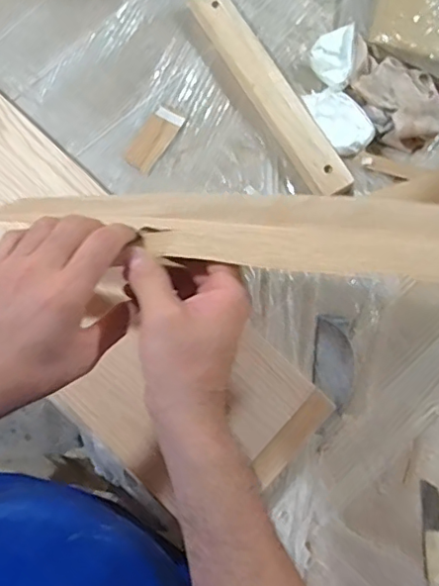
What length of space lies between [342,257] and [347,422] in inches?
10.53

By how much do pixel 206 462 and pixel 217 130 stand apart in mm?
411

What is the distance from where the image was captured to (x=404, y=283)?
0.60m

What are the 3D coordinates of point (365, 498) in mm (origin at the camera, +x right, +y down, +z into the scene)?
(141, 198, 556)

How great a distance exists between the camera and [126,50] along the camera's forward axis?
653 mm

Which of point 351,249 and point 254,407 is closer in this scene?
point 351,249

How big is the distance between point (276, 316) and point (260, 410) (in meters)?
0.10

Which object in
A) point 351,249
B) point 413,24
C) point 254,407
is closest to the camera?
point 351,249

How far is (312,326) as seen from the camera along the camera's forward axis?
59.1 cm

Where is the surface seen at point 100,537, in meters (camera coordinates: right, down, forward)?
(-0.079, 0.161, 0.378)

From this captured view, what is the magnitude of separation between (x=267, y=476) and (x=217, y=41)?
1.587 ft

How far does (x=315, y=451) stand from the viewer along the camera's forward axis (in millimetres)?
567

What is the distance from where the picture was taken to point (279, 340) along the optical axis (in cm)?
58.9

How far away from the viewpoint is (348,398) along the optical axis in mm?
576

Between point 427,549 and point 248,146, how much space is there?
451 mm

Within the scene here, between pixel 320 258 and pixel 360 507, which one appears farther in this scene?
pixel 360 507

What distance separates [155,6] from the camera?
26.15 inches

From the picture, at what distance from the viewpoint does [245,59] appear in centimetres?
63.0

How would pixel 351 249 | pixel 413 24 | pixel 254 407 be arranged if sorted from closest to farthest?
pixel 351 249
pixel 254 407
pixel 413 24

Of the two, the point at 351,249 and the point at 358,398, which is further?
the point at 358,398

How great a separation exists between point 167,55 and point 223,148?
137 mm

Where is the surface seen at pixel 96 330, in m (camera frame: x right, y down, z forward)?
(-0.087, 0.026, 0.396)

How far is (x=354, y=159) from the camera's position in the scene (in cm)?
61.8
